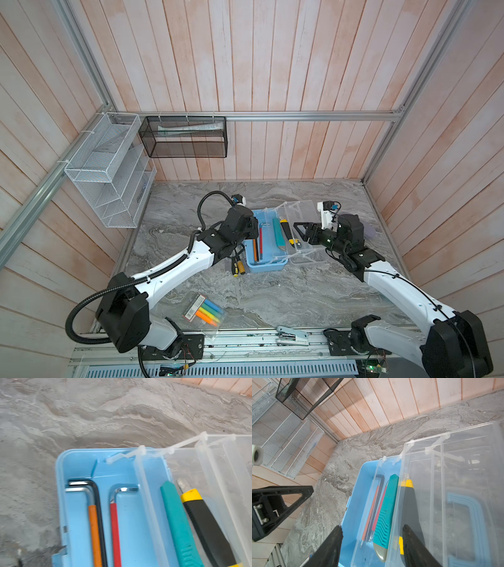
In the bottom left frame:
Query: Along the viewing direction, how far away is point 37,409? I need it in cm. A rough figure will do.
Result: 34 cm
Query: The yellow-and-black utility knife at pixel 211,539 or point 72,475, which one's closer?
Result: the yellow-and-black utility knife at pixel 211,539
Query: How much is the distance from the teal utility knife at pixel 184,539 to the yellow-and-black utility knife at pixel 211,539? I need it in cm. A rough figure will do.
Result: 4 cm
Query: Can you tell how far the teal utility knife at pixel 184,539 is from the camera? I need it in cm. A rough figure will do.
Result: 23 cm
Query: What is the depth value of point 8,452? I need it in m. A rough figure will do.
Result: 0.30 m
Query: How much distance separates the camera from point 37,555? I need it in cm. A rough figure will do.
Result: 26 cm
